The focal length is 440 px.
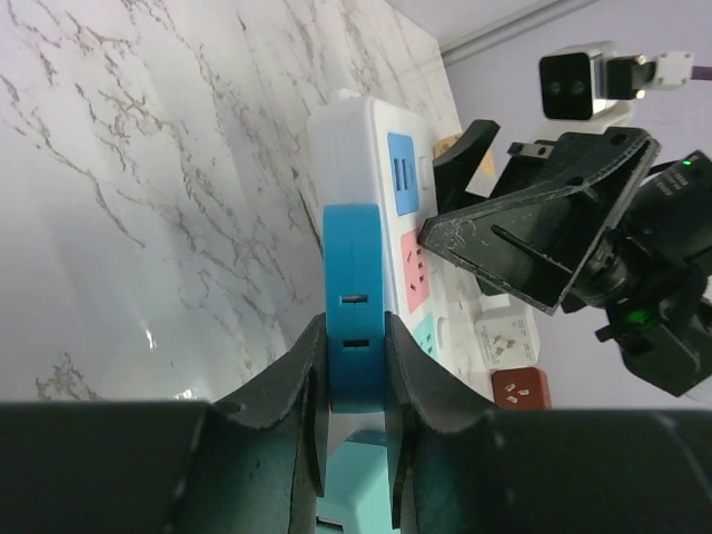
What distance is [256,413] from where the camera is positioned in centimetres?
6.8

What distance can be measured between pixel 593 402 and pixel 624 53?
58.8 cm

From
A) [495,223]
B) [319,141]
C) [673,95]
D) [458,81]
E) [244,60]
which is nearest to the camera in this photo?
[319,141]

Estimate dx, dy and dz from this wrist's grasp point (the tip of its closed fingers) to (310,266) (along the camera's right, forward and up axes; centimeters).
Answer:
(-2.7, 9.6, 2.0)

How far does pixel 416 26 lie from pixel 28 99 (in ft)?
1.816

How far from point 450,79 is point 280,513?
789 millimetres

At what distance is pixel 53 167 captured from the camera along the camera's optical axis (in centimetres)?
13.4

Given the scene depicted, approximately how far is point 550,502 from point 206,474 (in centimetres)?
3.2

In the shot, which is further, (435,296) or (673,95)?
(673,95)

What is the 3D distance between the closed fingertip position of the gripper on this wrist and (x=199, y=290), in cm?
6.9

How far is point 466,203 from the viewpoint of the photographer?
0.999ft

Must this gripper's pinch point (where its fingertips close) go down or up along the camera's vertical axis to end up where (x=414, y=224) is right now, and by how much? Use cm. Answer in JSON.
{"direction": "up", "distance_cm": 3.8}

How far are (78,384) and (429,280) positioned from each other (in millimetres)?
143

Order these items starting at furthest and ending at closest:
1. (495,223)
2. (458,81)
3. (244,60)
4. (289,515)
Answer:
(458,81), (244,60), (495,223), (289,515)

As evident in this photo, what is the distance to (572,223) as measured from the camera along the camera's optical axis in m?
0.223

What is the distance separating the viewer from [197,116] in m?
0.193

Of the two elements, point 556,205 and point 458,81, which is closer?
point 556,205

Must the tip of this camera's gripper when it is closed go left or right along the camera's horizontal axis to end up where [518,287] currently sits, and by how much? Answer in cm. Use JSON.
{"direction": "right", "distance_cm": 8.0}

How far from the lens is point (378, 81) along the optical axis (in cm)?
40.6

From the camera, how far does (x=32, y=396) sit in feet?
0.383

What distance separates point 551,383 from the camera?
0.819m

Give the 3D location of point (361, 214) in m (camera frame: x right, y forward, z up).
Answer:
(0.000, 0.125, 0.015)

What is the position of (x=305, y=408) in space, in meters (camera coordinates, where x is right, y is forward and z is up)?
(-0.012, 0.089, -0.029)

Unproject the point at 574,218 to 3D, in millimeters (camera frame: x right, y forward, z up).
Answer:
(109, 223, 26)

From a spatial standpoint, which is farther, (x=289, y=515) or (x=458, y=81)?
(x=458, y=81)

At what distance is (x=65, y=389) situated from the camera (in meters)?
0.124

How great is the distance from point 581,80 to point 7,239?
0.953 ft
